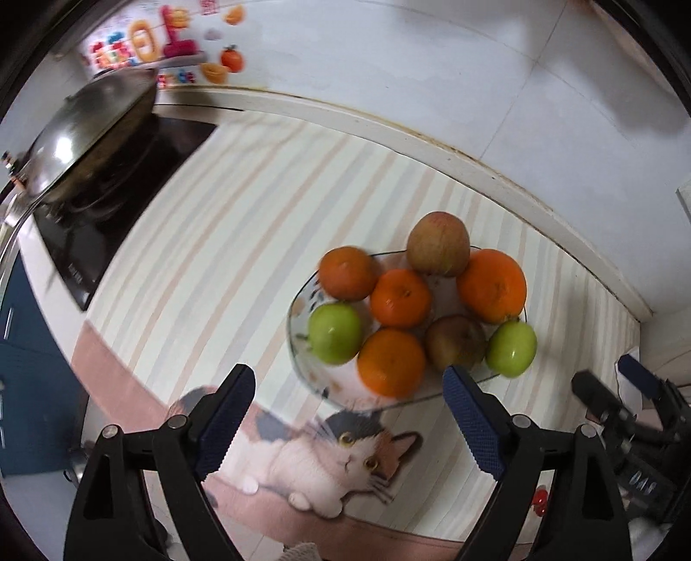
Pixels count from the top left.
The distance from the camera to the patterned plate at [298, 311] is 26 cm.
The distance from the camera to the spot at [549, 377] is 28 cm.
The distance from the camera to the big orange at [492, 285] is 23 cm.
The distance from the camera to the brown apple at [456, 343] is 22 cm.
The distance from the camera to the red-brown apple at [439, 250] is 23 cm.
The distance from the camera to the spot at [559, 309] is 31 cm.
